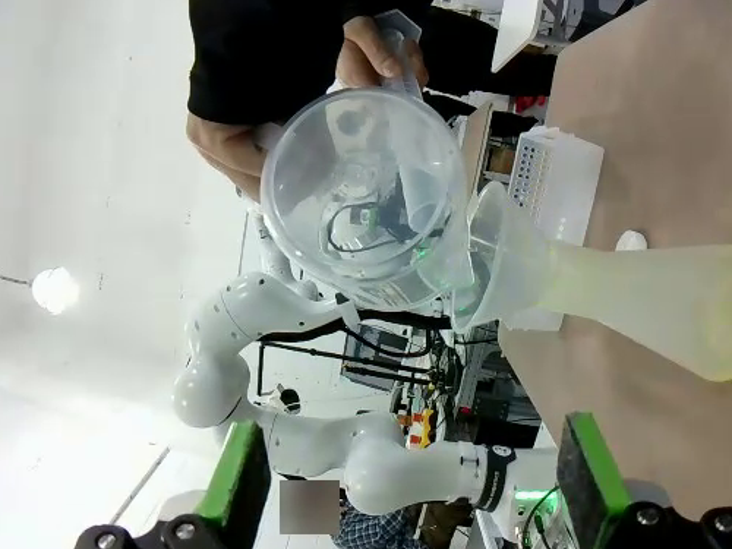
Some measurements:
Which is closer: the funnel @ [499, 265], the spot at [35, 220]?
The funnel @ [499, 265]

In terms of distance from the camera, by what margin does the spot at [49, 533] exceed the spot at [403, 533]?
0.35 m

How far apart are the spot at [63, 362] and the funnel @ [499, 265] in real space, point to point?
5.72 m

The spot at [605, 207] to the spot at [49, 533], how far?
3.48 m

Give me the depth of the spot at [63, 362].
4.91 m

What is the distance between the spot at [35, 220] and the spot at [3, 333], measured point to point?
1.26 m

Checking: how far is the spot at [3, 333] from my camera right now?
4.75 m

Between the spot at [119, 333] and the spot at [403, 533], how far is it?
3.90 m

